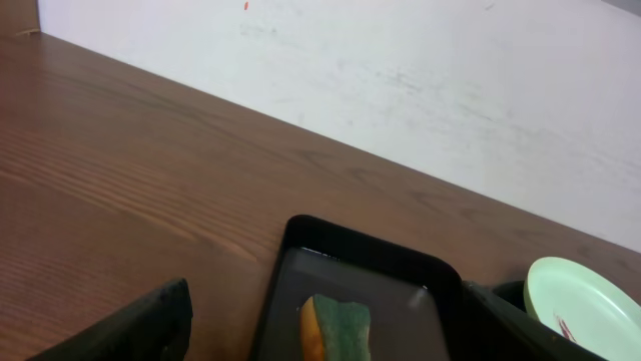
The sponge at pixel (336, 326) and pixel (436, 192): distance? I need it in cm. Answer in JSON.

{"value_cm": 38.5}

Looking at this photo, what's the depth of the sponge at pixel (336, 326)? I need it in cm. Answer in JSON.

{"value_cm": 24.6}

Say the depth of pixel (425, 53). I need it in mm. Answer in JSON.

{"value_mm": 505}

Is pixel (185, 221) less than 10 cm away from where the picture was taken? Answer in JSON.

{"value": false}

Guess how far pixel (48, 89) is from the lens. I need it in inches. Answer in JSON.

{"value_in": 16.7}

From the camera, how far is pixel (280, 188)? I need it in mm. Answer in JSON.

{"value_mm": 424}

